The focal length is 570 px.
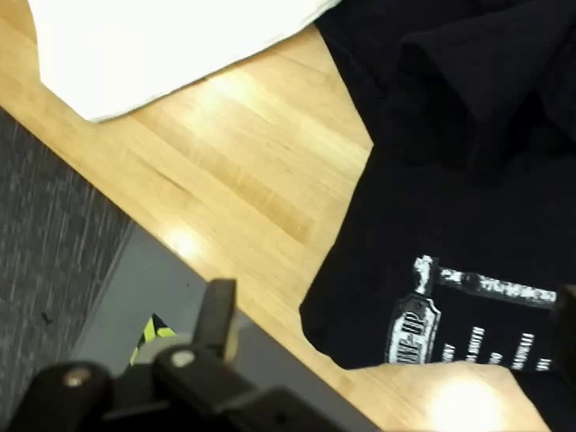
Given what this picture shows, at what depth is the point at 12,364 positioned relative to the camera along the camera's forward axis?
7.402ft

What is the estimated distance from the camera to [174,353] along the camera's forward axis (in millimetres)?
112

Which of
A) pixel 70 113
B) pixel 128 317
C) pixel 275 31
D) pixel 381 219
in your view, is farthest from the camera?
pixel 128 317

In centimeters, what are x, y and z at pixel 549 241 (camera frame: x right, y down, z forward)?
(17.4, 1.7, 38.0)

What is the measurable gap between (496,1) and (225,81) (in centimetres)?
24.7

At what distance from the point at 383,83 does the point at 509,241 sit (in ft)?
0.533

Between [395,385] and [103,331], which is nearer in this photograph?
[395,385]

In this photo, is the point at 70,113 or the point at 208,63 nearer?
the point at 208,63

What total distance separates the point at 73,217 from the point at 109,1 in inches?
60.50

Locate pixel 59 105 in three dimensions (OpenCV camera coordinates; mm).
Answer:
(-257, -124, 658)

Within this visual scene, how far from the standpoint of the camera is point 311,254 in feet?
1.713

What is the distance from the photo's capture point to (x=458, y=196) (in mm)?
417

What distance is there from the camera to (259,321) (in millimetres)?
553

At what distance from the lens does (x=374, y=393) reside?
1.658 ft

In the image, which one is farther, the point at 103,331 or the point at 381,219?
the point at 103,331

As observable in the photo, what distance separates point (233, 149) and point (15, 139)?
1.849 m

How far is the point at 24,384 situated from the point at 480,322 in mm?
2242

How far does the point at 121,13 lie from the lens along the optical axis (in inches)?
23.71

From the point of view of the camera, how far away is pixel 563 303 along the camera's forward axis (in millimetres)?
154

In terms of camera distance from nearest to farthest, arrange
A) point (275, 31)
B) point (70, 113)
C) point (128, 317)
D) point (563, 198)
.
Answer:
1. point (563, 198)
2. point (275, 31)
3. point (70, 113)
4. point (128, 317)

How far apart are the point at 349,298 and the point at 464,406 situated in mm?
136

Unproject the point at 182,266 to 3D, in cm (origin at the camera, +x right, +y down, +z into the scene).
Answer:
(-33.2, 16.1, 180.0)

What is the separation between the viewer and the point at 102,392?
0.330 feet
